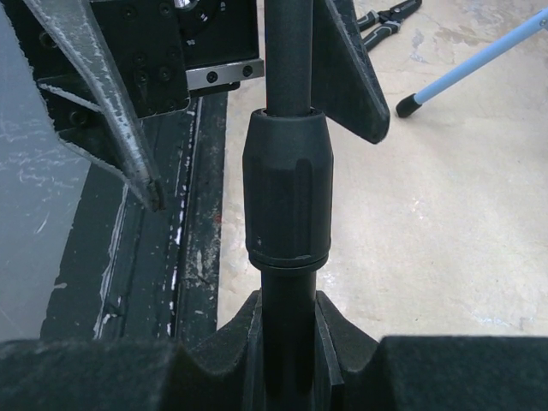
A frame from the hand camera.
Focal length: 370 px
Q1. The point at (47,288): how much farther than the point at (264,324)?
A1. 24.8 cm

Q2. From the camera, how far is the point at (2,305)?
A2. 34.3 cm

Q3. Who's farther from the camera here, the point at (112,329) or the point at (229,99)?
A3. the point at (229,99)

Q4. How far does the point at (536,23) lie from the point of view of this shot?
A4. 30.3 cm

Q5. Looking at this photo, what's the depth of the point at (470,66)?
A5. 35.2 cm

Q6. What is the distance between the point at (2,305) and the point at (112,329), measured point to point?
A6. 10.8 cm

